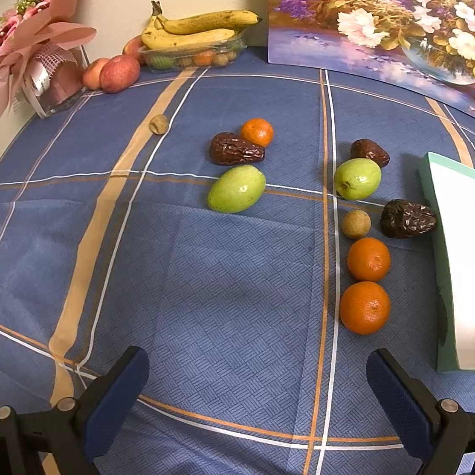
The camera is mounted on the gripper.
Prompt: If you slide a sheet of paper down over the printed photo from its top edge, which of the peach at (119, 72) or the green fruit at (240, 186) gets hidden first?
Response: The peach.

Prompt: Someone behind the camera has a finger on the small yellow fruit at (356, 224). Should I tell them to slide it right or left to reach the peach?
Response: Left.

Prompt: If this photo were cut into a left photo and a right photo, which one, right or left, would the small yellow fruit at (356, 224) mostly fit into?
Response: Right.

Prompt: Which is horizontally closer to the image's right edge, the green fruit at (240, 186) or the peach?
Response: The green fruit.

